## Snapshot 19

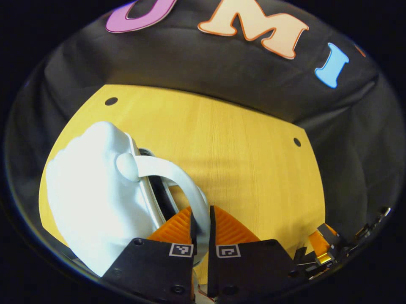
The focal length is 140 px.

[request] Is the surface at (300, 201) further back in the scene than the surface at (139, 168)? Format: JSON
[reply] {"estimate": true}
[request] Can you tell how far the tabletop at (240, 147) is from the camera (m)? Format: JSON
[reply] {"estimate_m": 0.437}
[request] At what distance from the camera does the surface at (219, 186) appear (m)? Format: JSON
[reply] {"estimate_m": 0.352}
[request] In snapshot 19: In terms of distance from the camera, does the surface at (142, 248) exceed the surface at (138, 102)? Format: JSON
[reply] {"estimate": false}
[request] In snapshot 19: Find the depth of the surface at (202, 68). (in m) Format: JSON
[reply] {"estimate_m": 0.390}
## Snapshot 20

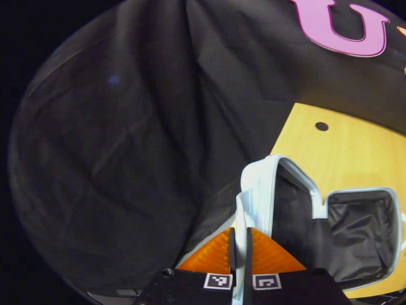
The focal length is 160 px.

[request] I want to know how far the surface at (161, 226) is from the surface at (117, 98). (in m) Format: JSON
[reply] {"estimate_m": 0.625}
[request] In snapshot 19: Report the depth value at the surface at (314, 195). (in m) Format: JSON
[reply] {"estimate_m": 0.403}
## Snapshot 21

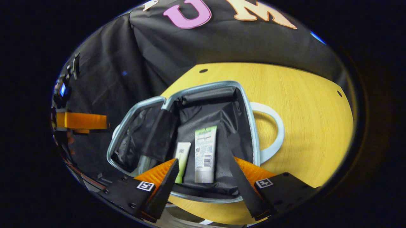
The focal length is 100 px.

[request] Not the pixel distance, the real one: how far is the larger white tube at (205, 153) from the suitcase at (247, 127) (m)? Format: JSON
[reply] {"estimate_m": 0.111}
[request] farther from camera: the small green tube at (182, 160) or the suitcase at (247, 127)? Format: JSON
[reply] {"estimate": "small green tube"}
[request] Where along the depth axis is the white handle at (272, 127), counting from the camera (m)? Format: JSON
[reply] {"estimate_m": 0.227}
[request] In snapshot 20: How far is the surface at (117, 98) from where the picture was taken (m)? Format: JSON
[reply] {"estimate_m": 0.401}
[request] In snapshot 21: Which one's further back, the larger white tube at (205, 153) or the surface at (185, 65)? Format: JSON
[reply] {"estimate": "surface at (185, 65)"}
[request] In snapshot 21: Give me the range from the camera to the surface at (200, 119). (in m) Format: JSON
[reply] {"estimate_m": 0.297}
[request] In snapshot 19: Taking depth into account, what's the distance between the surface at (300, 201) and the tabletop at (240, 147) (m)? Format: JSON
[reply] {"estimate_m": 0.334}
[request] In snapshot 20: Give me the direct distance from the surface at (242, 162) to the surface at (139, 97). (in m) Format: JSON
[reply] {"estimate_m": 0.774}
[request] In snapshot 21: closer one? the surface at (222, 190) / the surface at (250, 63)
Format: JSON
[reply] {"estimate": "surface at (222, 190)"}
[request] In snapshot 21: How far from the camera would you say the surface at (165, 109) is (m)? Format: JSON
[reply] {"estimate_m": 0.284}
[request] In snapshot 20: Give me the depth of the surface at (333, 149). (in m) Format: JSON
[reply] {"estimate_m": 0.406}
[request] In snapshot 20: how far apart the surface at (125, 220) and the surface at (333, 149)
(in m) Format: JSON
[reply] {"estimate_m": 0.803}
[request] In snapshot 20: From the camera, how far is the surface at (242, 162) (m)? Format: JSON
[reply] {"estimate_m": 1.013}
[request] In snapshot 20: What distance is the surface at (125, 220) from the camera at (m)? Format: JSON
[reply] {"estimate_m": 0.517}
